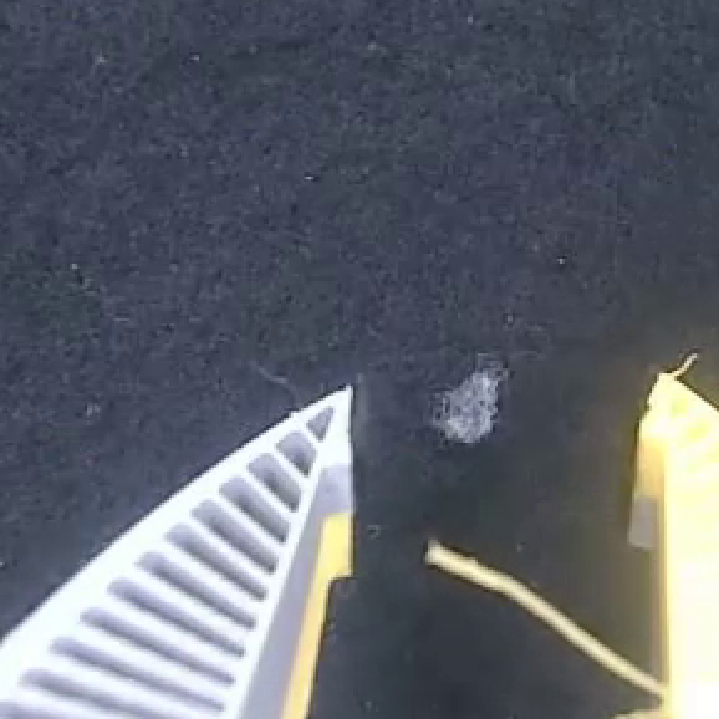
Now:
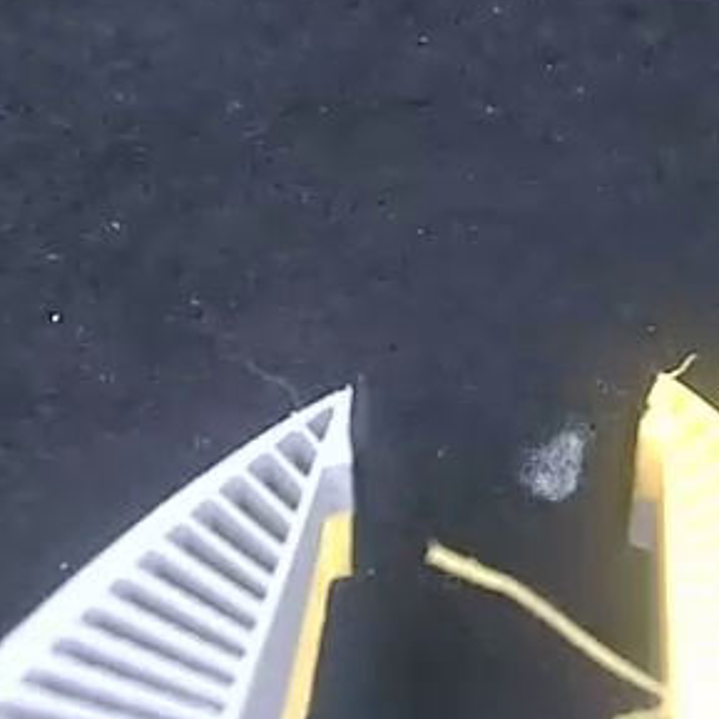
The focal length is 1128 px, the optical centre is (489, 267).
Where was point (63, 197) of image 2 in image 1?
out of view
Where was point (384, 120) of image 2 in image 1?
[262, 66]
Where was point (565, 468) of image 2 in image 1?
[479, 410]
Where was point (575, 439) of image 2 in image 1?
[487, 378]
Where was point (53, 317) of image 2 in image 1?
out of view
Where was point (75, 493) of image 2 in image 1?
out of view
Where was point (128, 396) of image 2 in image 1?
[10, 369]
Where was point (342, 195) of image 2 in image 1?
[223, 146]
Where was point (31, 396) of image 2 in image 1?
out of view
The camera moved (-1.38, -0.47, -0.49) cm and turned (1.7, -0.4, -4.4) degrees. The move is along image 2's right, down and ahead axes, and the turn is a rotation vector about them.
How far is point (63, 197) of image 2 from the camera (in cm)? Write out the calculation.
Same point in image 1: out of view, so can't triangulate
Depth by eye ≈ 15.4 cm
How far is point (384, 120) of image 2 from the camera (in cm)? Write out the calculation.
Same point in image 1: (262, 66)
Lens distortion: small
With the camera's turn undone = (262, 66) rotated by (-1.7, 0.4, 4.4) degrees = (286, 84)
Parallax in x = 286 - 384 = -98 px
Pixels from centre = 286 - 489 = -203 px
Depth = (focal length * move right - pixels from centre * move ahead) / parallax = (1128 * (-1.38) - (-203) * (-0.49)) / (-98) = (-1556.64 - 99.47) / (-98) = -1656.11 / (-98) = 16.9 cm
